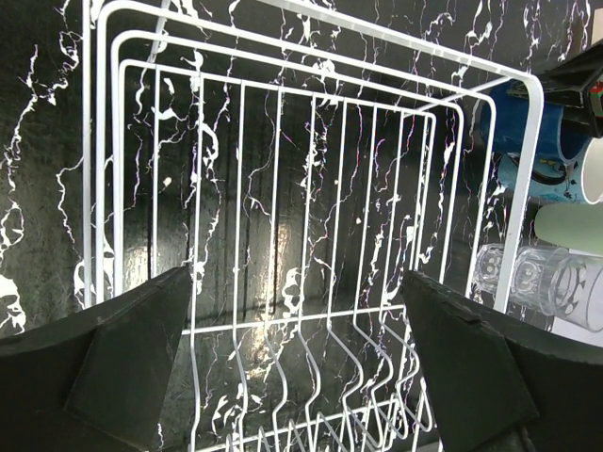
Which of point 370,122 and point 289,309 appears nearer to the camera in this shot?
point 289,309

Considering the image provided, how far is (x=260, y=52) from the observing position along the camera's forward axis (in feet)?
0.96

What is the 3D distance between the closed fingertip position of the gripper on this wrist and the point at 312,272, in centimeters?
20.2

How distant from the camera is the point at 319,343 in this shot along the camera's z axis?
1.203 feet

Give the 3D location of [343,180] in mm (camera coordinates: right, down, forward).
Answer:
(39, -47, 355)

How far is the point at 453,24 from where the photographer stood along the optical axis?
0.41m

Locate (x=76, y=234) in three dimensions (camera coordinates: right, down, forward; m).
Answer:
(-0.150, 0.004, 0.242)

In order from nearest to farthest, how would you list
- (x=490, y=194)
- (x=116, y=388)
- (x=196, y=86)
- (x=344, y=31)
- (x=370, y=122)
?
(x=116, y=388)
(x=196, y=86)
(x=344, y=31)
(x=370, y=122)
(x=490, y=194)

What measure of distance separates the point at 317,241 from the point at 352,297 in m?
0.08

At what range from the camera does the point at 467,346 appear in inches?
3.70

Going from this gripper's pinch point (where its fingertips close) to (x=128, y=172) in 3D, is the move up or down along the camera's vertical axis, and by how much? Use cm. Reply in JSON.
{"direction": "up", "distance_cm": 5.9}

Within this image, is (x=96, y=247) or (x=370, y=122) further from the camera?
(x=370, y=122)

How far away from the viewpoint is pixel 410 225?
41.5 centimetres

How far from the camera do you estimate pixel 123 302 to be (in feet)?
0.33

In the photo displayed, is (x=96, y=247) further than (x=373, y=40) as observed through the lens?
No

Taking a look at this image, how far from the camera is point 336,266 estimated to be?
0.36 meters

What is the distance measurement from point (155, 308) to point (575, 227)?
0.59 meters

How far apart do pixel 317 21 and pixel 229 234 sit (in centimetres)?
20.0

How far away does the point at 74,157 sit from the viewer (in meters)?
0.24

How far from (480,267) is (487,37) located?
29.2 cm

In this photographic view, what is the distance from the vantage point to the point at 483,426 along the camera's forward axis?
85mm

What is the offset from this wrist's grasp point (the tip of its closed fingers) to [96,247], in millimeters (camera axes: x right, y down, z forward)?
(-137, -7, 96)

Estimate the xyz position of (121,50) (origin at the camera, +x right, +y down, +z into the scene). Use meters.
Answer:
(-0.121, -0.119, 0.241)

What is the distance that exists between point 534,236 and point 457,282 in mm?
198

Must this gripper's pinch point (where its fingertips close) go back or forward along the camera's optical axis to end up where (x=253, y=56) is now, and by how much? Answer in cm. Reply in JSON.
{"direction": "forward", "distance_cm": 9.3}

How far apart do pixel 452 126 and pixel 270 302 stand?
11.67 inches

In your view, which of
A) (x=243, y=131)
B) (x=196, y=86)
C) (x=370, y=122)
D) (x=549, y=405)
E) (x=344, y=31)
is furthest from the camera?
(x=370, y=122)
